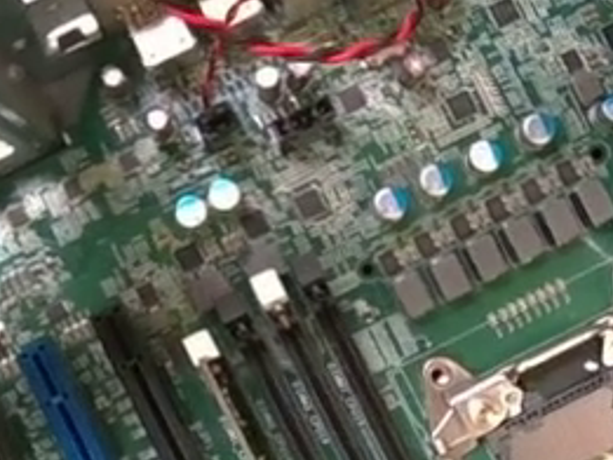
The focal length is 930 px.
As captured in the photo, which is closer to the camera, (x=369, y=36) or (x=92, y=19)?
(x=92, y=19)

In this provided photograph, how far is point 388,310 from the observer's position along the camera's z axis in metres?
0.238

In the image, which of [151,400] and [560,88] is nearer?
[151,400]

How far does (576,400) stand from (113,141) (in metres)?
0.136

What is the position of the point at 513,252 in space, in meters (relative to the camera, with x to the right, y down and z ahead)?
(0.052, 0.006, 0.236)

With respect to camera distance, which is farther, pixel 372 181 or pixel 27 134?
pixel 372 181

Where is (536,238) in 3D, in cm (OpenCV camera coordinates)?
(5.7, 0.2, 23.4)

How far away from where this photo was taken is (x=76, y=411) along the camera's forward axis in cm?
22.2

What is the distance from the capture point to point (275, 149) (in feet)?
0.789

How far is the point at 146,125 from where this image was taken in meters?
0.229

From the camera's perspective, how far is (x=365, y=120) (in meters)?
0.242

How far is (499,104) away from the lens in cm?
24.3

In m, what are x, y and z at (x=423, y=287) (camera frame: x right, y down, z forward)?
(0.029, 0.015, 0.231)

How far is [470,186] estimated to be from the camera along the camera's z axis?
24.1 centimetres

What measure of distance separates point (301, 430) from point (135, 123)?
9.0 cm

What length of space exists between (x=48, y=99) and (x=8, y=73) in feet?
0.077

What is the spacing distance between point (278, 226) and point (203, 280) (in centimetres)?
2.4

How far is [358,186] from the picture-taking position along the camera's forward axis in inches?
9.47

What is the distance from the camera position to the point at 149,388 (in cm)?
22.4

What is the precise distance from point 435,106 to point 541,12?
0.121 ft

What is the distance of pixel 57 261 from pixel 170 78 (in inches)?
2.17
